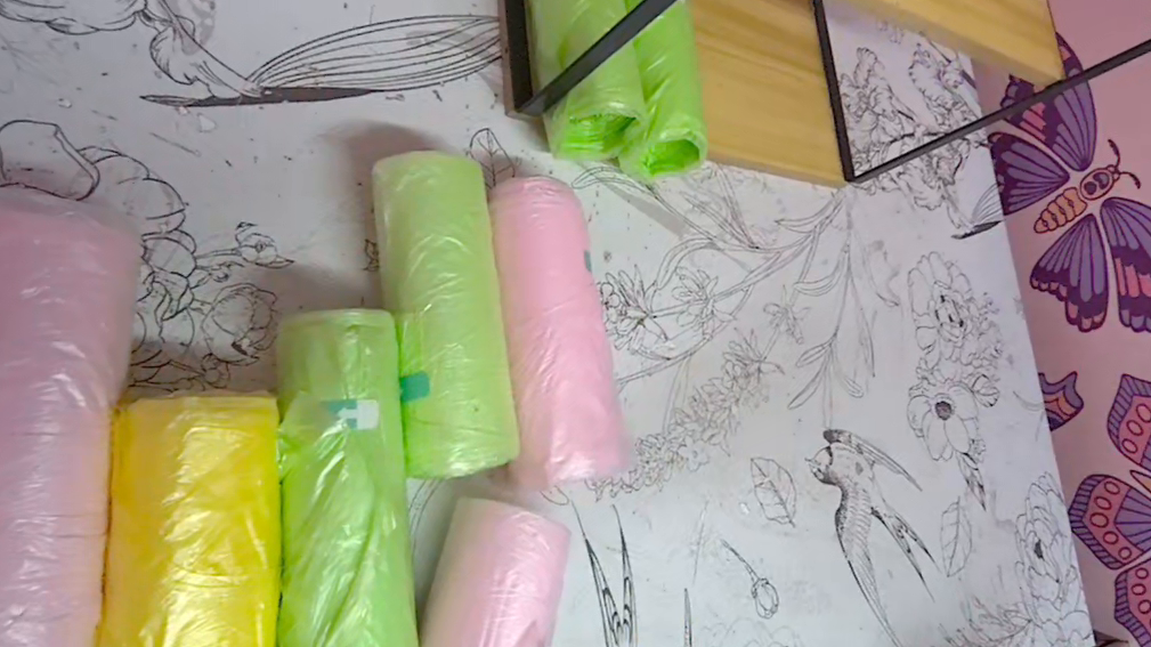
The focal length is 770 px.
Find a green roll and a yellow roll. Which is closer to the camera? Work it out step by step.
Green roll: at (432, 207), depth ≈ 33.7 cm
Yellow roll: at (189, 573), depth ≈ 24.7 cm
Depths: 24.7 < 33.7
Answer: yellow roll
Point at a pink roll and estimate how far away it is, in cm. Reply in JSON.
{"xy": [22, 264], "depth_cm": 24.0}
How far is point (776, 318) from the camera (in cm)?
52.2
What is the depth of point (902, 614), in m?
0.529
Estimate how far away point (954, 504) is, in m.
0.596
